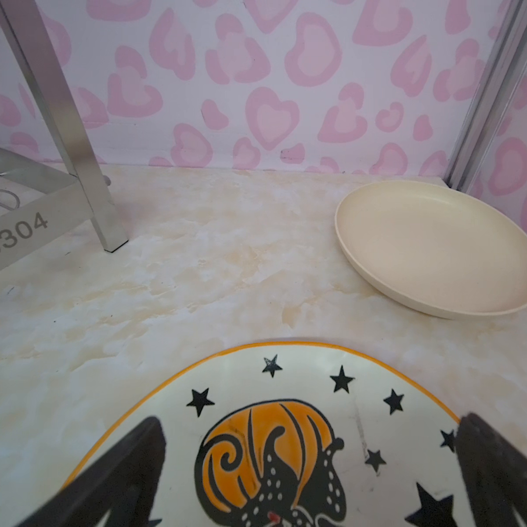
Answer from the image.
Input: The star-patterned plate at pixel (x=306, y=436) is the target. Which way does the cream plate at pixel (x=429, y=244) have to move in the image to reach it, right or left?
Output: left
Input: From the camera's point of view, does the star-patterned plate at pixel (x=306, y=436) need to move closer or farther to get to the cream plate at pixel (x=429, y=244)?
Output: farther
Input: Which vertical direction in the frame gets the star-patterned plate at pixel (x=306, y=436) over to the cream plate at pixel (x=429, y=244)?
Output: up
